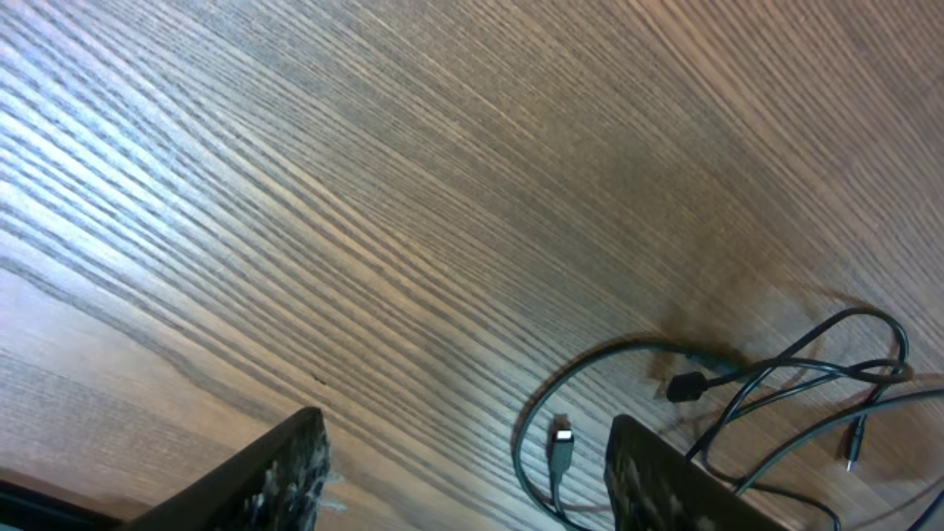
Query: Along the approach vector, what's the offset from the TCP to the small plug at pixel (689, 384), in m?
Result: Approximately 0.129 meters.
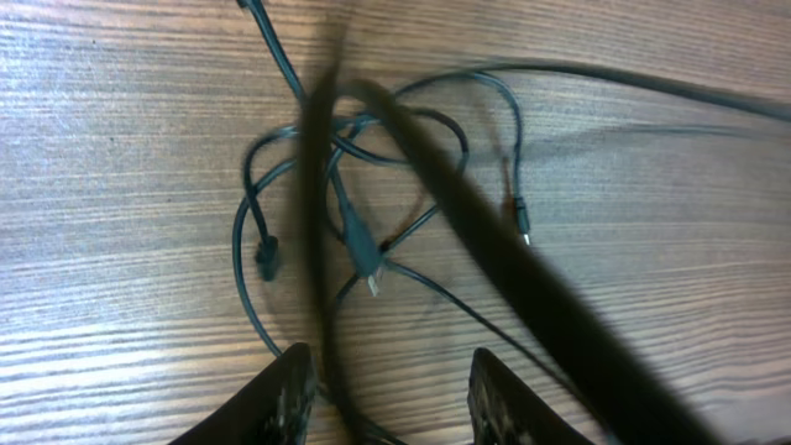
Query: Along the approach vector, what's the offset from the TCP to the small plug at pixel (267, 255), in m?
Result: Approximately 0.095 meters.
